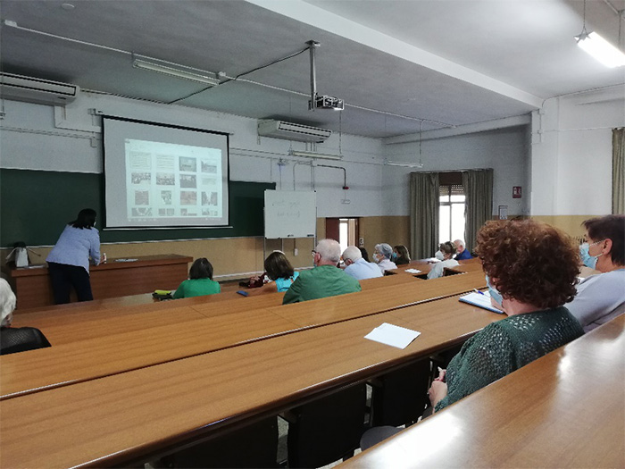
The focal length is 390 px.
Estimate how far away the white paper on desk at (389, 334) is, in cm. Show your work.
Edges: (364, 338), (420, 332)
Physical size ~ 22.8 cm
Size in pixels = sqrt((420 - 364)**2 + (338 - 332)**2) = 56 px
Distance from the camera = focal length * physical size / size in pixels = 390 * 22.8 / 56 = 158.8 cm
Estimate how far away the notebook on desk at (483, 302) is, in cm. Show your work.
Edges: (459, 298), (503, 312)
Physical size ~ 25.6 cm
Size in pixels = sqrt((503 - 459)**2 + (312 - 298)**2) = 46 px
Distance from the camera = focal length * physical size / size in pixels = 390 * 25.6 / 46 = 217.0 cm
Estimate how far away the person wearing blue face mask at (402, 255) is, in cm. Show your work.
Edges: (401, 245), (401, 265)
Physical size ~ 32.0 cm
Size in pixels = 265 - 245 = 20 px
Distance from the camera = focal length * physical size / size in pixels = 390 * 32.0 / 20 = 624.0 cm
